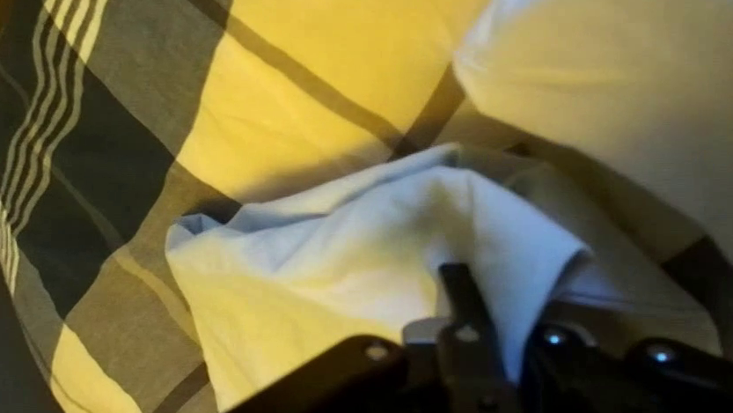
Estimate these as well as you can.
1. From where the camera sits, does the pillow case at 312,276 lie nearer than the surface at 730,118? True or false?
False.
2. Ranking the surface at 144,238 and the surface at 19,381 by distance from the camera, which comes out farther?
The surface at 19,381.
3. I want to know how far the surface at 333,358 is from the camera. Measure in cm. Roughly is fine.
12cm.
